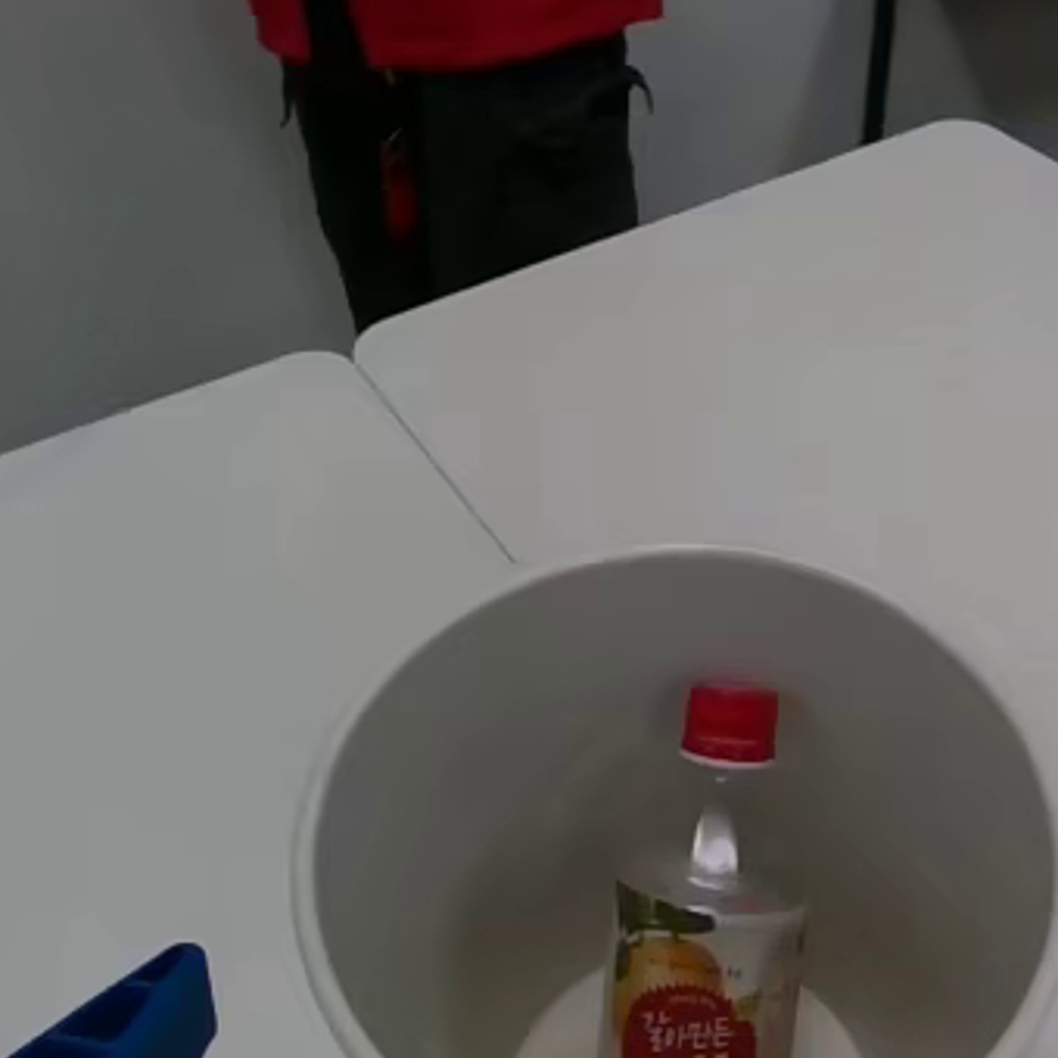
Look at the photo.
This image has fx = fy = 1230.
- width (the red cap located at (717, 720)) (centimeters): 3
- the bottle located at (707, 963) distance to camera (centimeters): 37
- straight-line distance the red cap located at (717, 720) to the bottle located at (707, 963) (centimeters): 8
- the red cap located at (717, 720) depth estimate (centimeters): 41
